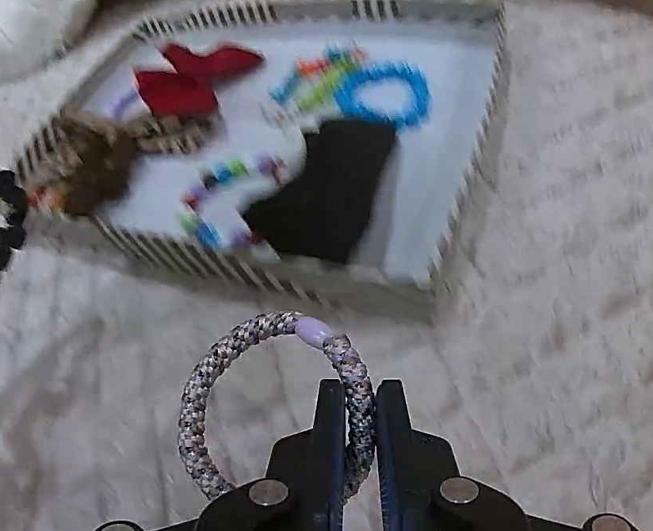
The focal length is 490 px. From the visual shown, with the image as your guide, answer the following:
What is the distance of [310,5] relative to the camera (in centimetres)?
33.6

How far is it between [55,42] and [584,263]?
1.991ft

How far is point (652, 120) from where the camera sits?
0.777ft

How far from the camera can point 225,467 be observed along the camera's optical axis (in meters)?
0.187

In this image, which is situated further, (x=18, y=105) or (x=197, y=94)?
(x=18, y=105)

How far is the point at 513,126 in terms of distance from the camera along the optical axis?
0.259 meters

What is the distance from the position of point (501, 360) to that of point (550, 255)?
0.058m

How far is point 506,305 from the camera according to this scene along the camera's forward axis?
20.1 cm

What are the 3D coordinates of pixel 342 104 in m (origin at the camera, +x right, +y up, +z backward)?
(0.010, 0.101, -0.295)

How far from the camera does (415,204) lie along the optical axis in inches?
9.47

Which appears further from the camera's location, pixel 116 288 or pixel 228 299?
pixel 116 288

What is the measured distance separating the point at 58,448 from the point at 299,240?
0.162 metres

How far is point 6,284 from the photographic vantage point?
0.293 meters

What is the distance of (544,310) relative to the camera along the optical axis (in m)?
0.195

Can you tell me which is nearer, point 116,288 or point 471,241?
point 471,241

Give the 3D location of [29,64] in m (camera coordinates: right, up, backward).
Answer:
(-0.386, 0.259, -0.509)

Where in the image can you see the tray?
(473, 175)

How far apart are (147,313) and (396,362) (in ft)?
0.439

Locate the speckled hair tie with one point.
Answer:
[219, 366]
